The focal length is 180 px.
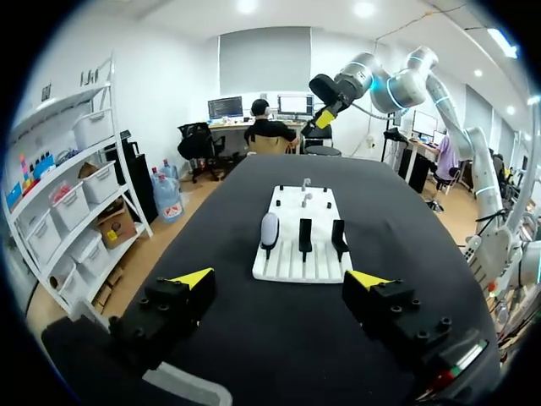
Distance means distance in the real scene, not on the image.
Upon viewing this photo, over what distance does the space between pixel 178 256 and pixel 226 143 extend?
2.81 meters

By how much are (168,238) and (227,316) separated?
5.044ft

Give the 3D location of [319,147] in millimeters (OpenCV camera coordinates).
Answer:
(408, -583, 1668)

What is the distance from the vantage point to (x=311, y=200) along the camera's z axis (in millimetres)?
440

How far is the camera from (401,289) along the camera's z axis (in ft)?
0.20

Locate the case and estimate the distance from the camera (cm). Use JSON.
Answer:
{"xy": [269, 231], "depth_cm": 28.6}

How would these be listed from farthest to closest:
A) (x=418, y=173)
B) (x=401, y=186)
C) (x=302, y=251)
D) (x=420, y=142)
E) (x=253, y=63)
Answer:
(x=253, y=63)
(x=418, y=173)
(x=420, y=142)
(x=401, y=186)
(x=302, y=251)

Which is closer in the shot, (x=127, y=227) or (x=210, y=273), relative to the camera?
(x=210, y=273)

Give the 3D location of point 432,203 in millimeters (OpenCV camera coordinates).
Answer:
(1967, -38, 1651)

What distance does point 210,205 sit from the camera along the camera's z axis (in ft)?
1.43

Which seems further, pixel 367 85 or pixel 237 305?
pixel 367 85

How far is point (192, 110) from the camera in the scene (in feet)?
7.64

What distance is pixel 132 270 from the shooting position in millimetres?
1038

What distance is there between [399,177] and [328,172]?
0.32m

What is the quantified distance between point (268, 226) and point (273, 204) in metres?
0.14

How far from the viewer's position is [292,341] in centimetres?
17.1

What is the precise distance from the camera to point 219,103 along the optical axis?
7.770ft

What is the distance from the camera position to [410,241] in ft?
1.00
